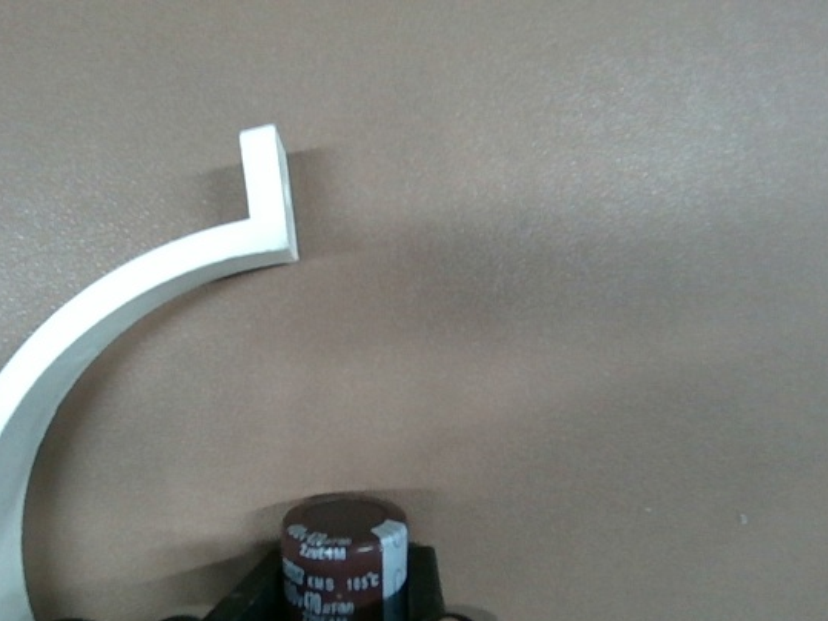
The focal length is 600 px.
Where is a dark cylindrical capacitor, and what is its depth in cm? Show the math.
Pixel: (344, 541)
Endpoints: (288, 611), (404, 611)
Apparent size = 404 − 288 = 116 px
Physical size ≈ 2.6 cm
Depth = focal length × physical size ÷ apparent size = 600 × 2.6 ÷ 116 = 13.4 cm
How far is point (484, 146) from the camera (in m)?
0.145
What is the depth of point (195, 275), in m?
0.127
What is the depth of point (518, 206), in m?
0.148
